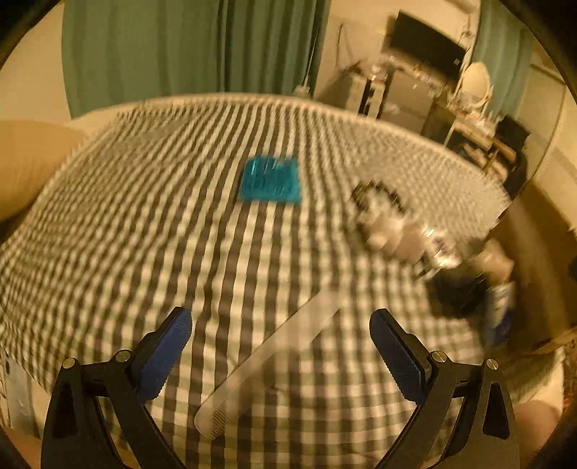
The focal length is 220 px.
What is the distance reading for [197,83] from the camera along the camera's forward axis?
137.8 centimetres

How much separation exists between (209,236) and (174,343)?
0.138 meters

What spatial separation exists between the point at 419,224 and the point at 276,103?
15.53 inches

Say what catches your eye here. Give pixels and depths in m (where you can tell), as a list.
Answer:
- checked cloth (144,231): 0.207 m
- blue packet (269,179): 0.257 m
- dark bead bracelet (379,195)
- clear flat strip (267,361)

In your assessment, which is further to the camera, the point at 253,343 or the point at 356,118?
the point at 356,118

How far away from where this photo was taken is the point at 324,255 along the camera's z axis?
209mm

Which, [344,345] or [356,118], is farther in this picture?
[356,118]

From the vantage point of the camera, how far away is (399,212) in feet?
0.860

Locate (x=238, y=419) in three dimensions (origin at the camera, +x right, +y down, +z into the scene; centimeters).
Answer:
(-2.9, 12.2, 12.1)

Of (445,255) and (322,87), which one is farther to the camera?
(322,87)

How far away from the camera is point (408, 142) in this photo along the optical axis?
403 millimetres

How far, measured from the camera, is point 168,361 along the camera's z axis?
0.077 metres

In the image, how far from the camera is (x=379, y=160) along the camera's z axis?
335 millimetres

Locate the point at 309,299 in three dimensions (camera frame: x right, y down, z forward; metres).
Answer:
(0.025, 0.045, 0.182)

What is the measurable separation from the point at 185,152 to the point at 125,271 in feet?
0.694

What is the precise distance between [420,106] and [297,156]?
172.2 cm

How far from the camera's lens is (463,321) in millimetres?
175

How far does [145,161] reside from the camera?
0.279 meters
